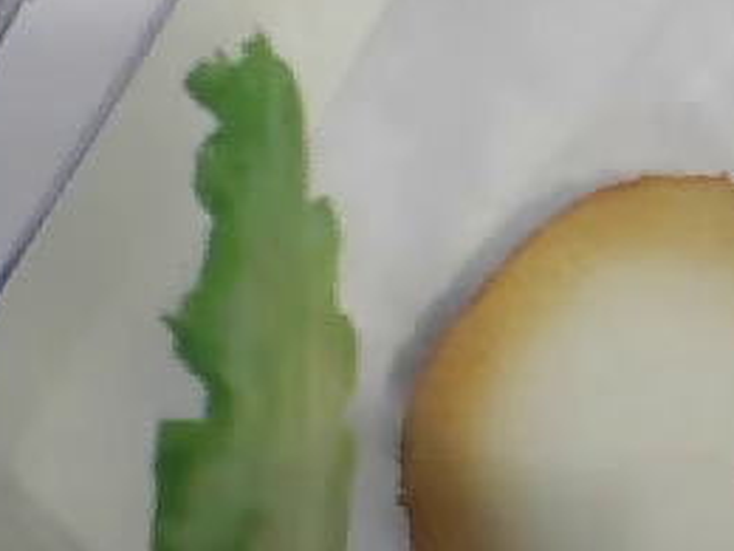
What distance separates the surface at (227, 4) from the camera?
Its depth is about 278 mm.

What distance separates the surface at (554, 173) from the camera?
Its depth is about 264 mm.

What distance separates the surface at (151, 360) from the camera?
Its depth is about 293 mm.

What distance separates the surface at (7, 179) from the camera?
Its depth is about 317 mm.

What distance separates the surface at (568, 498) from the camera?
Its depth is about 238 mm.

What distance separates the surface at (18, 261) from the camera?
Its depth is about 280 mm.

